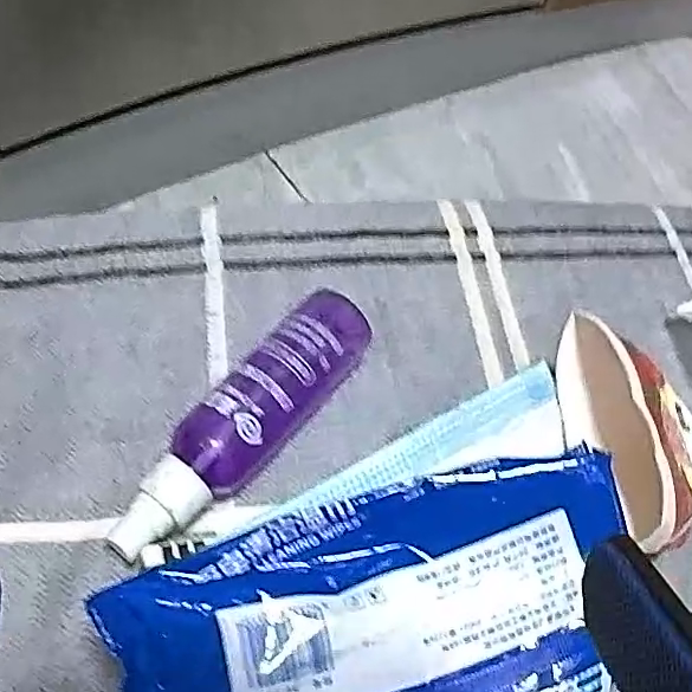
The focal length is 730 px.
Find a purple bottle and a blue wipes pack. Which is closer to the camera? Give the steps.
Purple bottle: pixel (303, 360), depth ≈ 26.8 cm
Blue wipes pack: pixel (388, 648), depth ≈ 19.9 cm
Depths: 19.9 < 26.8
Closer to the camera: blue wipes pack
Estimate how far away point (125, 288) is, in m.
0.313
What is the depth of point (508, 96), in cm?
78.9
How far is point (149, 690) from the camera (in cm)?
18.6
